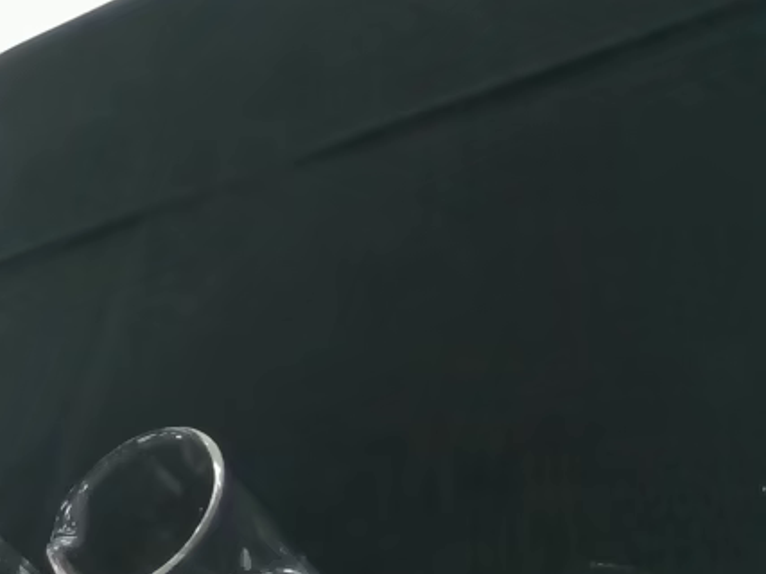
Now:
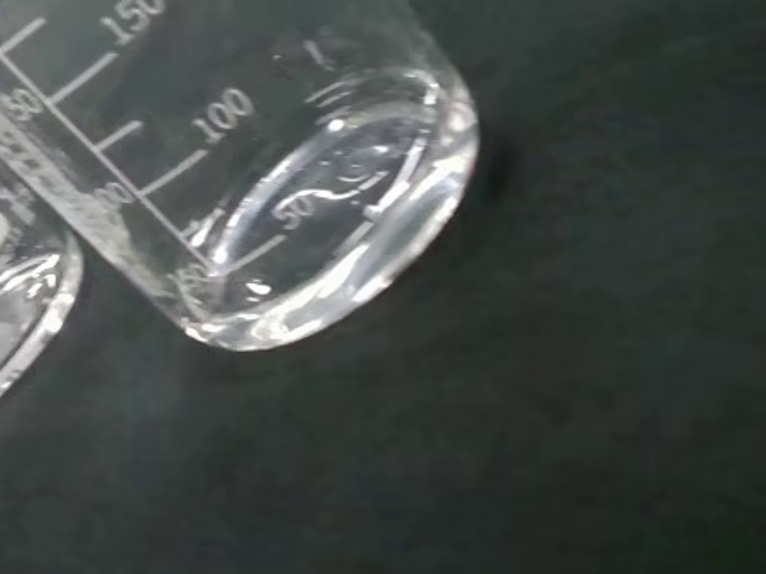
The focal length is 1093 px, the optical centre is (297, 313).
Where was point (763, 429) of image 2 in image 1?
out of view
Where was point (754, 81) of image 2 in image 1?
out of view
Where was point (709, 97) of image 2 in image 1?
out of view
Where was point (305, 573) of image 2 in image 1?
out of view
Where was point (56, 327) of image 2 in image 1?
out of view
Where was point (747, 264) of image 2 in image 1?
out of view
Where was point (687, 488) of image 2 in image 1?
out of view
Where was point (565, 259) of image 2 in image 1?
out of view
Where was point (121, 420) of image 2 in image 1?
out of view
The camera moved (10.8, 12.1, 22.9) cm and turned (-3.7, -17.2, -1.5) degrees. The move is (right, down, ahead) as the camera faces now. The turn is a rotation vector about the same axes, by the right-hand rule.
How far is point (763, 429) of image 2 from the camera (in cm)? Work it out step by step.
Same point in image 1: out of view, so can't triangulate
Depth ~ 10.8 cm
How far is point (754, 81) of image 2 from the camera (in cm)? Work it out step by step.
Same point in image 1: out of view, so can't triangulate
Depth ~ 14.3 cm
